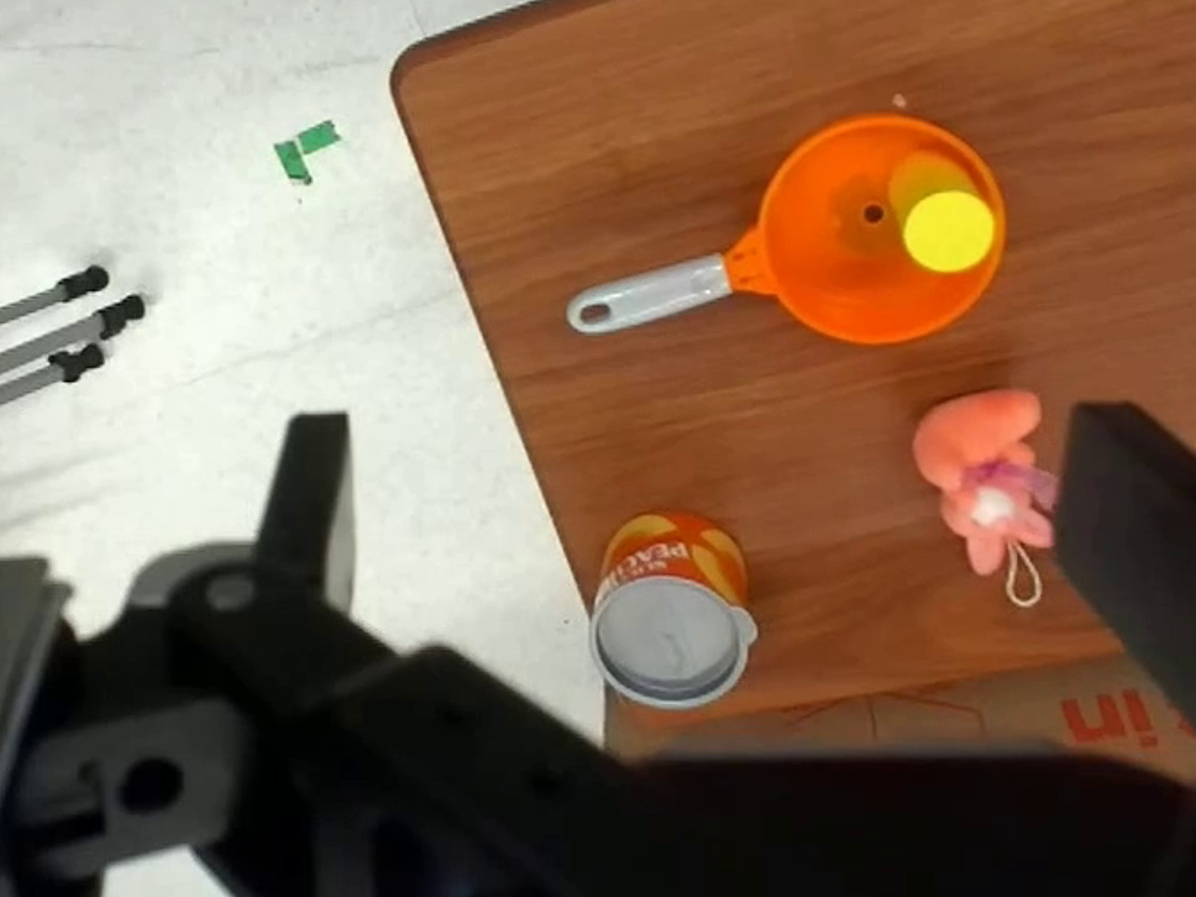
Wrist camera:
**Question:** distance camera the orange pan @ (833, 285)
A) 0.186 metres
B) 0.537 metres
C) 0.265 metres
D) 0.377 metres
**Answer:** B

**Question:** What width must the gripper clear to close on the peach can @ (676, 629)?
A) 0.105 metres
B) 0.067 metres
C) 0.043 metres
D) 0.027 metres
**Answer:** B

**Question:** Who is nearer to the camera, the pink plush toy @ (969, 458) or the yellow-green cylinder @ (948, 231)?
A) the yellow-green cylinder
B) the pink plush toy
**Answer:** A

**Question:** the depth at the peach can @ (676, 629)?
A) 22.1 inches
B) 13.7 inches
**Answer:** A

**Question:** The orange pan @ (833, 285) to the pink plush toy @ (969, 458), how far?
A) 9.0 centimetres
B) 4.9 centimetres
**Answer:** A

